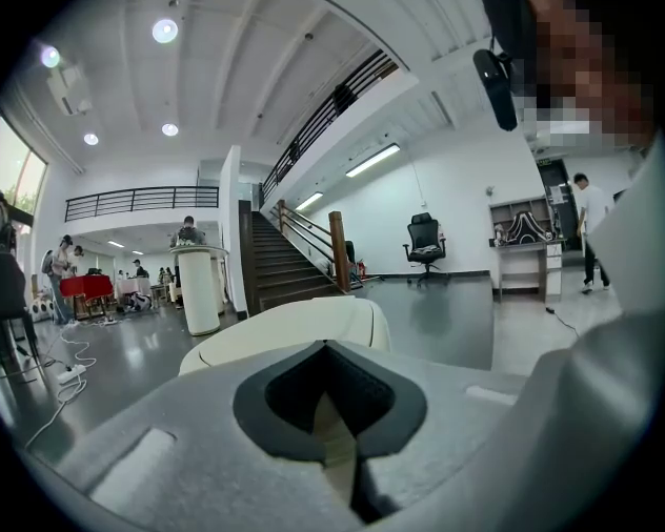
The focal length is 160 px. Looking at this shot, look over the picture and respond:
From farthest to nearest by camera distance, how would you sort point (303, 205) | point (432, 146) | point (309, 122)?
point (303, 205)
point (309, 122)
point (432, 146)

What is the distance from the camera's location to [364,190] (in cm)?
337.9

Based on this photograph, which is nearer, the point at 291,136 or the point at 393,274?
the point at 393,274

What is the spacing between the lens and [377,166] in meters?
3.027

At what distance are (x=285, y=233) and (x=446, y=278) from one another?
3626 millimetres

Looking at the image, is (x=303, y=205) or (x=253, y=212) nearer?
(x=303, y=205)

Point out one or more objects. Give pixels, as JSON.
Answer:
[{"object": "lid", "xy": [290, 334]}]

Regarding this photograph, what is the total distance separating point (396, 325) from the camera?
1045 millimetres

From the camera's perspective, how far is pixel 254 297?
158.5 centimetres

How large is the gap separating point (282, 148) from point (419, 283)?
7.455 m

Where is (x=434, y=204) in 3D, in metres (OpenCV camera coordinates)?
(1.719, -1.035, 2.332)

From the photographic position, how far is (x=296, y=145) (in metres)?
3.369

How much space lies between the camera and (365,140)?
2350mm

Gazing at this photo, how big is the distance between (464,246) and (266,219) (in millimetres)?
5156

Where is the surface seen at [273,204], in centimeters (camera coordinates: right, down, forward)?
(-173.6, -180.7, 430.7)

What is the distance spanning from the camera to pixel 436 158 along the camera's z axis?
212.1cm

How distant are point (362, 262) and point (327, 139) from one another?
2.628 meters

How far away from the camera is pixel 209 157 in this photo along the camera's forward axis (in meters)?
4.211
